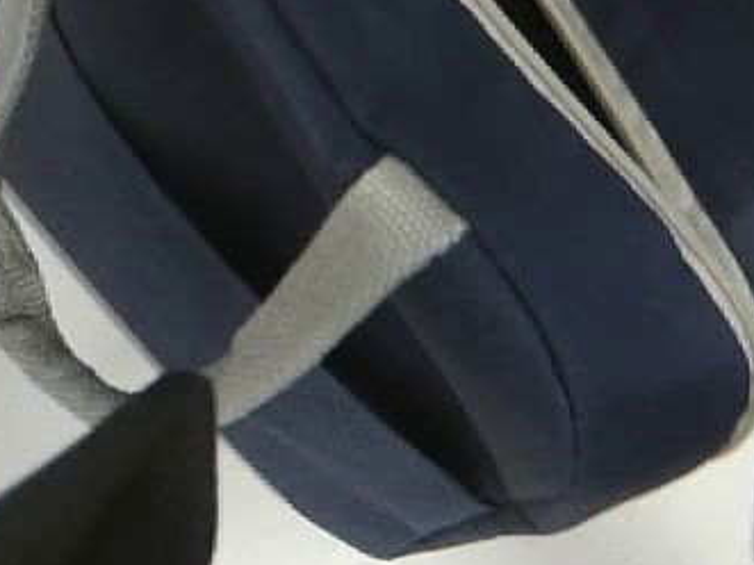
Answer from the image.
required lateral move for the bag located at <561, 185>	right
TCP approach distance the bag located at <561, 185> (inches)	3
